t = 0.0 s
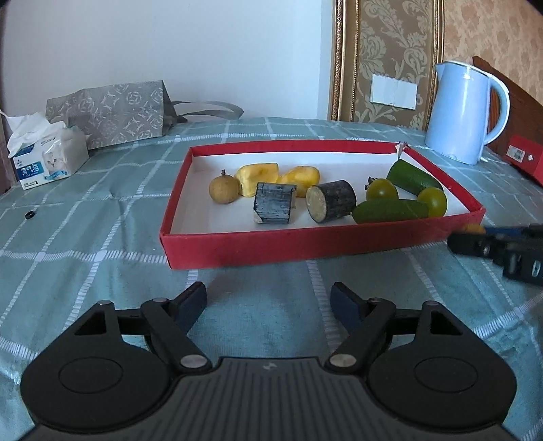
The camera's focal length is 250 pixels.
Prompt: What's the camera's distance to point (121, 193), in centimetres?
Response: 27.6 centimeters

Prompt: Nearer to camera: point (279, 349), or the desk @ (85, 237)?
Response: point (279, 349)

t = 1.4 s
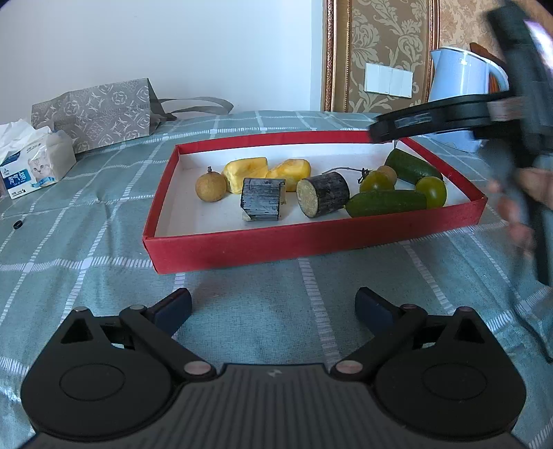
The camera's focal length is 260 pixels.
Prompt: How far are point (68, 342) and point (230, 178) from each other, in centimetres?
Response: 20.6 centimeters

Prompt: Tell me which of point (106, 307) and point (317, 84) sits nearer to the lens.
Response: point (106, 307)

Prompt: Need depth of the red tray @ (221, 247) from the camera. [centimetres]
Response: 16.4 centimeters

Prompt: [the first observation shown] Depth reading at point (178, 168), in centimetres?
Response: 33.5 centimeters

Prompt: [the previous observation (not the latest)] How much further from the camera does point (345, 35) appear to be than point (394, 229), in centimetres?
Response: 34.9 centimeters

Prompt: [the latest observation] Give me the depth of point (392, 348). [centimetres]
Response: 6.7 centimeters

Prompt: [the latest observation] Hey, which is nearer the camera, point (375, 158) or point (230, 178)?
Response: point (230, 178)

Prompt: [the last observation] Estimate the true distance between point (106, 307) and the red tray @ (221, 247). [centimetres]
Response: 9.3 centimeters

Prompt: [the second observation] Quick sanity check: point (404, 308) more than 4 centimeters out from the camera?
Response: yes

